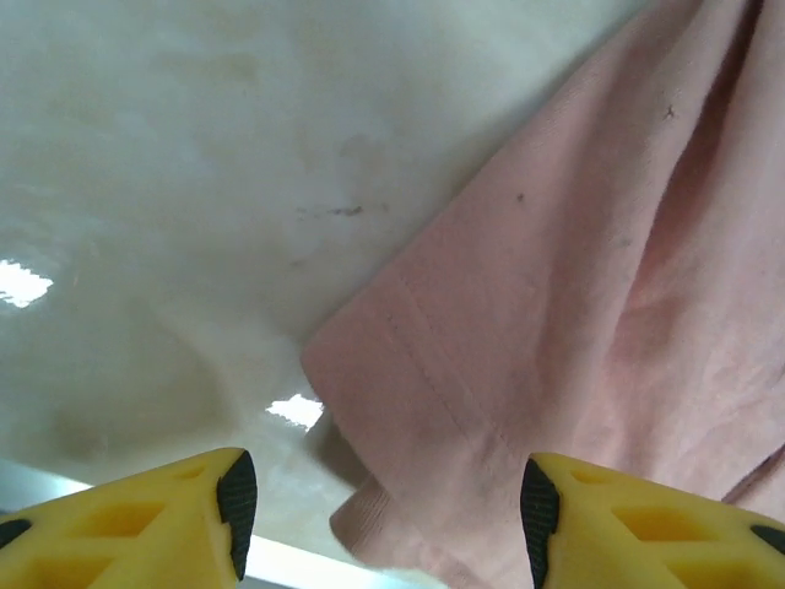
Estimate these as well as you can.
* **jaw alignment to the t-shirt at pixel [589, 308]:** 4.9 cm to the right, then 1.8 cm up
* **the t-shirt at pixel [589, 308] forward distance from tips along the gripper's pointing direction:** 3.5 cm
